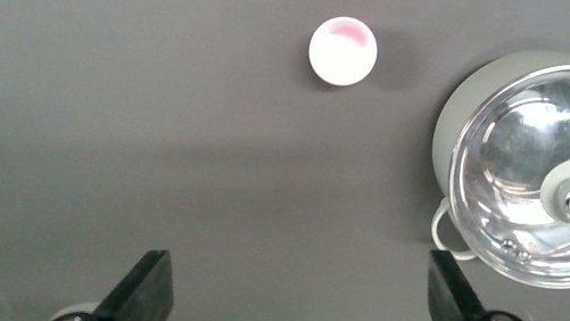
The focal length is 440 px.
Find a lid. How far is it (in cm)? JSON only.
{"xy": [563, 180], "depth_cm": 41.6}
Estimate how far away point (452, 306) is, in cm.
11.8
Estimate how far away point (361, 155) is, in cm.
61.3
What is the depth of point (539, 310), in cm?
63.4
